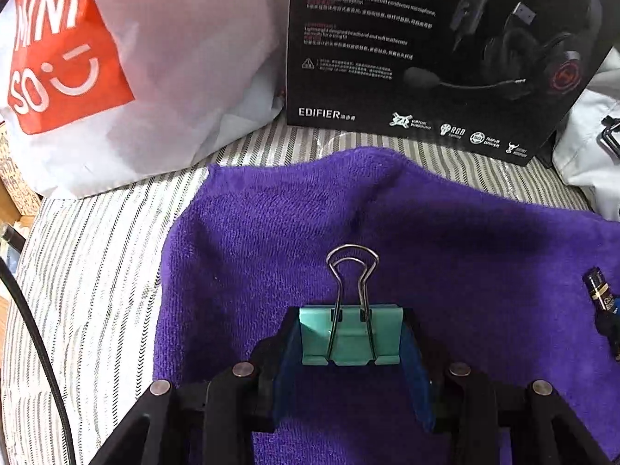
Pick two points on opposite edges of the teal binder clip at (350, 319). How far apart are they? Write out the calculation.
Real size ~ 5.3 cm
Opposite edges: (350, 244), (350, 365)
Size in the image = 365 - 244 = 121 px
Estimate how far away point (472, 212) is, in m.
0.131
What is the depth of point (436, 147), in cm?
20.3
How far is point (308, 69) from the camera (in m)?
0.149
